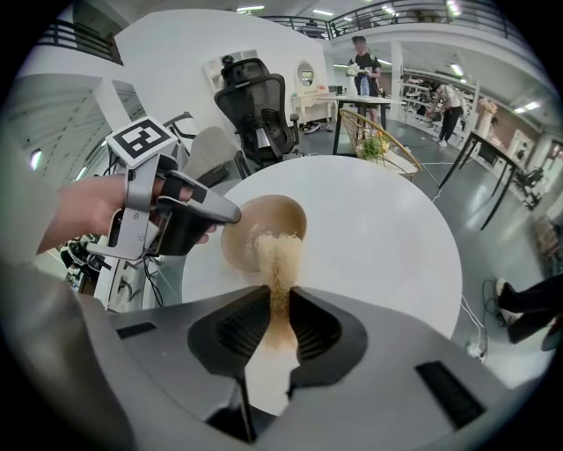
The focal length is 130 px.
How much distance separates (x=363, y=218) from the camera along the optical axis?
0.202 m

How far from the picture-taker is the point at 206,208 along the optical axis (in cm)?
14.3

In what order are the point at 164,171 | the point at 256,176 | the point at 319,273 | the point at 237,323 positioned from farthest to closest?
the point at 256,176, the point at 319,273, the point at 164,171, the point at 237,323

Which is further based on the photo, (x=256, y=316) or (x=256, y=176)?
(x=256, y=176)

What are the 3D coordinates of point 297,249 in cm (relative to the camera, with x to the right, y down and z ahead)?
(1.3, 2.3, 10.8)

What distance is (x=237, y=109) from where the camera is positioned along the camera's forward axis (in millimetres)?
796

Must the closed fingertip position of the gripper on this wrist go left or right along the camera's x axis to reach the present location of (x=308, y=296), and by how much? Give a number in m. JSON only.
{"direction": "right", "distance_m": 0.026}

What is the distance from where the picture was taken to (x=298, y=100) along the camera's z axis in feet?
7.268

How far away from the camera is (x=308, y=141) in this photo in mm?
2124

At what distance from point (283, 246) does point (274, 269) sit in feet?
0.068

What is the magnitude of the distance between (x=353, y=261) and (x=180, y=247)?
236 millimetres

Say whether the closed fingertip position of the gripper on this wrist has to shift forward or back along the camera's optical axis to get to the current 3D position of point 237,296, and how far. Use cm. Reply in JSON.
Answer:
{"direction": "back", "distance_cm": 2.3}

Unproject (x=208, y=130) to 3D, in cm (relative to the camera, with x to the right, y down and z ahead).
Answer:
(-48.5, -60.6, 70.7)

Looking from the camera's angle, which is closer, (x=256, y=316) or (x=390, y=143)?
(x=256, y=316)

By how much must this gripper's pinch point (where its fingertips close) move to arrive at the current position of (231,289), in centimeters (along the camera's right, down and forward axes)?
(-6.7, 4.6, 7.1)

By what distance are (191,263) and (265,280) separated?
0.193 m

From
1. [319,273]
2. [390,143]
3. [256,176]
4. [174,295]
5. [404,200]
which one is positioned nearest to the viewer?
[319,273]

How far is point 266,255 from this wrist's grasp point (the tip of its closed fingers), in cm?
2.6

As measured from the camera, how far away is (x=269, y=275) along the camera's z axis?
0.106m

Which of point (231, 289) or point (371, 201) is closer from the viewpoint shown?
point (231, 289)

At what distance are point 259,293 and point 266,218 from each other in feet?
0.377

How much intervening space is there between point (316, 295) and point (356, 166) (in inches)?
12.37

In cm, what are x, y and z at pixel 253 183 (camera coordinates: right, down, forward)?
(-7.0, -9.8, 32.4)

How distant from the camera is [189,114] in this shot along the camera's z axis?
3.926 feet

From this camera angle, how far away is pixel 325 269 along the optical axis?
17.2cm

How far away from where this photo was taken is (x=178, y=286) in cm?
95.9

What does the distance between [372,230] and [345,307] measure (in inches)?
6.59
